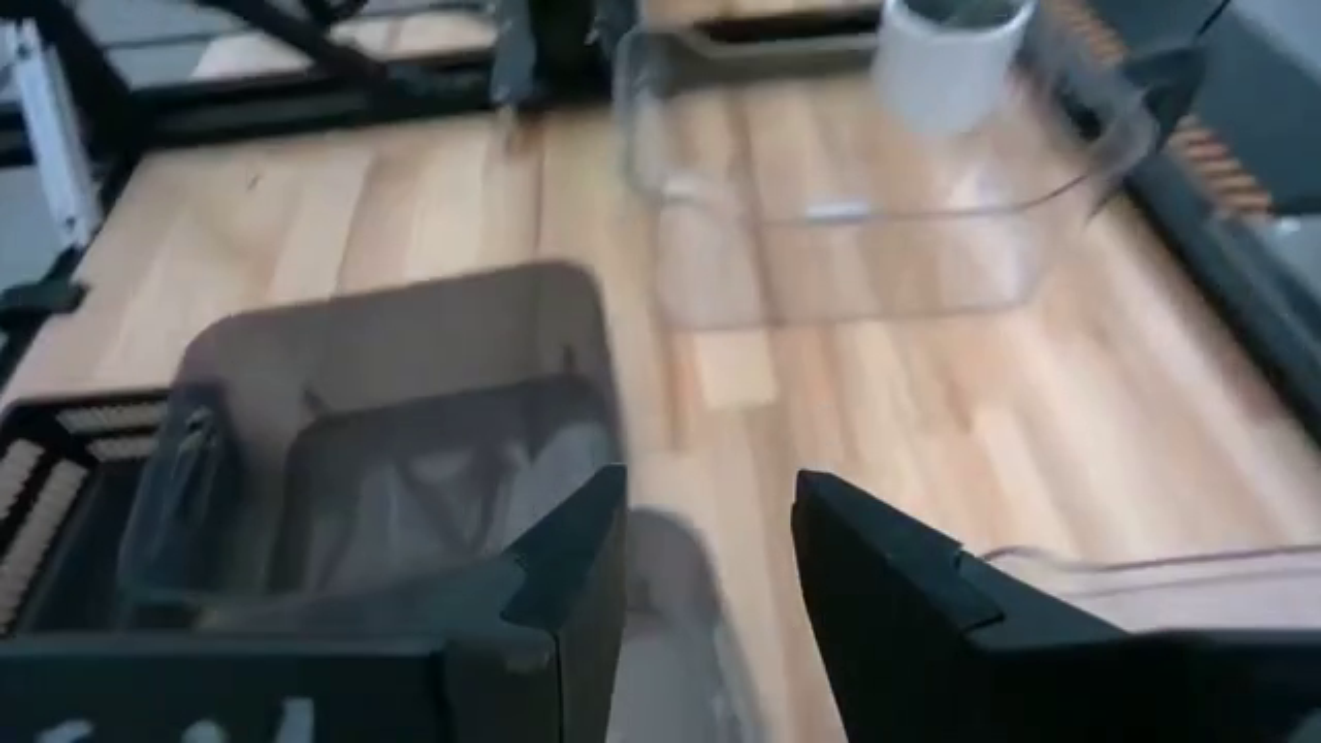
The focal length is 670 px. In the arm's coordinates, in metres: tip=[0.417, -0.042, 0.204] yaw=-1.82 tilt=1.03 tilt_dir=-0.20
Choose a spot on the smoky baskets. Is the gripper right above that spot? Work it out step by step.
Smoky baskets: pixel (393, 455)
Spot straight below the gripper: (721, 740)
Offset right in the picture ≈ -0.171 m
Offset up in the picture ≈ 0.139 m
Picture right, in the arm's axes = (cos(yaw), sin(yaw)) = (cos(-1.82), sin(-1.82)) = (-0.247, -0.969)
Picture up, in the arm's axes = (-sin(yaw), cos(yaw)) = (0.969, -0.247)
Move = offset right · picture right + offset up · picture up = -0.171 · (-0.247, -0.969) + 0.139 · (0.969, -0.247) = (0.177, 0.131) m
Goal = tip + move = (0.417, -0.042) + (0.177, 0.131) = (0.594, 0.089) m
Length of the move = √(0.177² + 0.131²) = 0.220 m
Lined up (within 0.02 m)? 0.220 ≥ 0.02, so no
